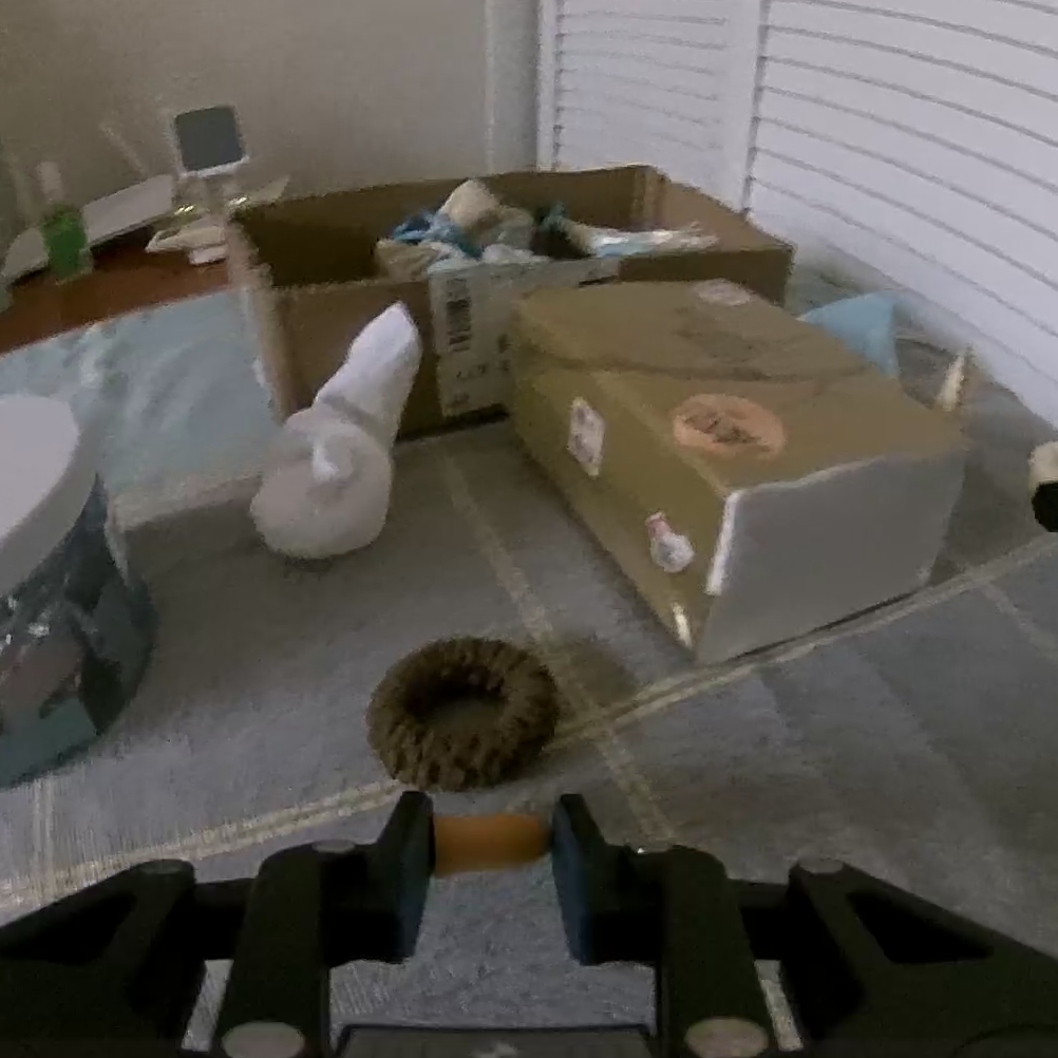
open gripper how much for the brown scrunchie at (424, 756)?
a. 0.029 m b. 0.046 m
b
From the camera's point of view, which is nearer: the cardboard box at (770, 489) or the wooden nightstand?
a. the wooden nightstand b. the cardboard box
b
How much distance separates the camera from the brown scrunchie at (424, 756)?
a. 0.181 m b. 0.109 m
a
